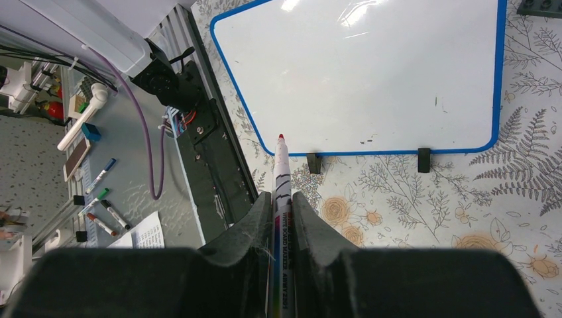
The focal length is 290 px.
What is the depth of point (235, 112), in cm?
54.9
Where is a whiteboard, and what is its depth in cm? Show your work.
Location: (366, 76)
Edge pixels: (230, 77), (501, 77)
Size in the image = 501 − 230 = 271 px
True size ≈ 30.1 cm
Distance = focal length × true size / size in the image = 290 × 30.1 / 271 = 32.2 cm
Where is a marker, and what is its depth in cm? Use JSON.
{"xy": [112, 161], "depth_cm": 73.0}
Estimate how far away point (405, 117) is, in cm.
32.1
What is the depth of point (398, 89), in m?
0.304
